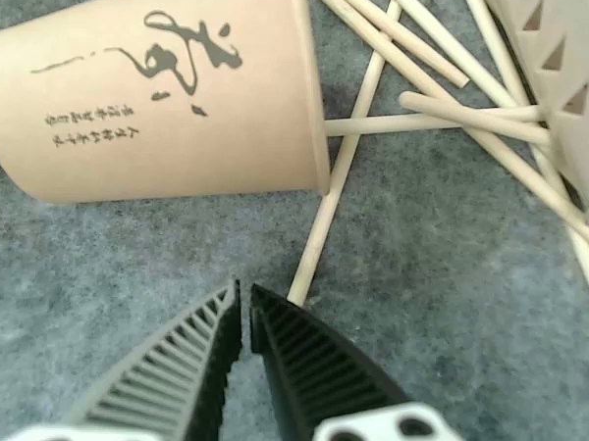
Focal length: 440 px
**Question:** Along the viewing direction, how far away is the cup near (163, 95)?
**Answer:** Around 10.9cm

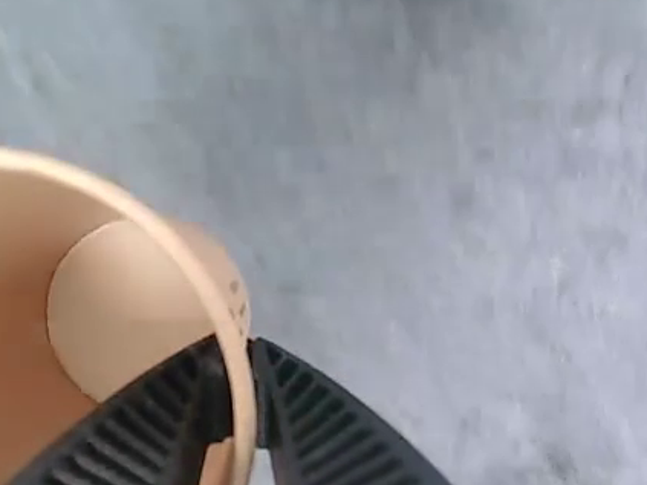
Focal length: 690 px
**Question:** Along the viewing direction, how far away is the spot at (500, 121)?
**Answer:** Around 28.2cm

